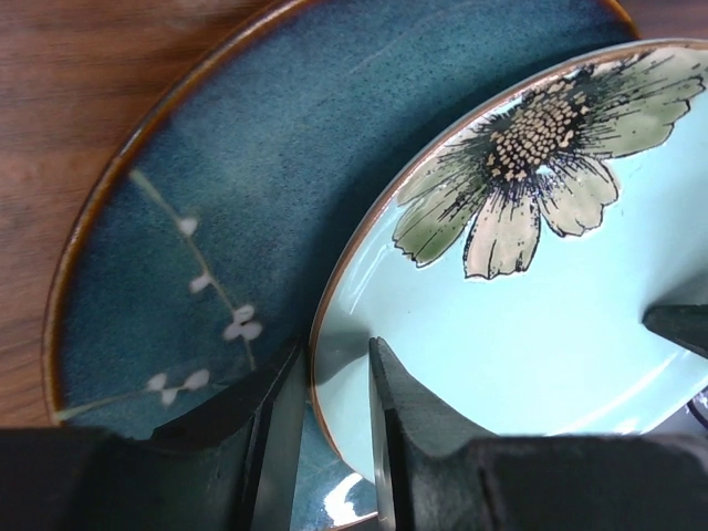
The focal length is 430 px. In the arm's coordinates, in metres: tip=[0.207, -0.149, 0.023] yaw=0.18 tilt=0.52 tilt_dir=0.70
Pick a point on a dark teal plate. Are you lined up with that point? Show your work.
Dark teal plate: at (221, 166)
Spot straight below the gripper: (337, 340)
Offset right in the picture ≈ -0.030 m
Offset up in the picture ≈ 0.070 m
Picture right, in the arm's axes = (cos(yaw), sin(yaw)) = (cos(0.18), sin(0.18)) = (0.984, 0.179)
Picture up, in the arm's axes = (-sin(yaw), cos(yaw)) = (-0.179, 0.984)
Move = offset right * picture right + offset up * picture up = -0.030 * (0.984, 0.179) + 0.070 * (-0.179, 0.984) = (-0.042, 0.064) m
Goal = tip + move = (0.207, -0.149) + (-0.042, 0.064) = (0.165, -0.085) m
Length of the move = sqrt((-0.042)^2 + 0.064^2) = 0.077 m
Lined up (within 0.02 m)? 0.077 >= 0.02, so no
